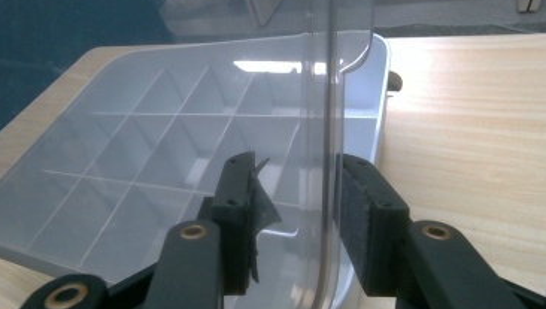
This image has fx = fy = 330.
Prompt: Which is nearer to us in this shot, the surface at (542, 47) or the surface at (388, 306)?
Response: The surface at (388, 306)

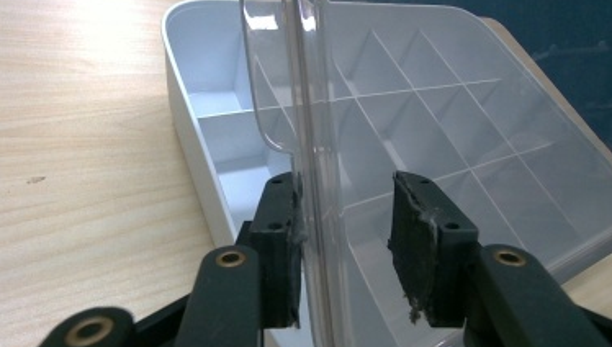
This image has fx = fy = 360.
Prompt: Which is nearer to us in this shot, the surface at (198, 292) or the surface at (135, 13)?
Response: The surface at (198, 292)

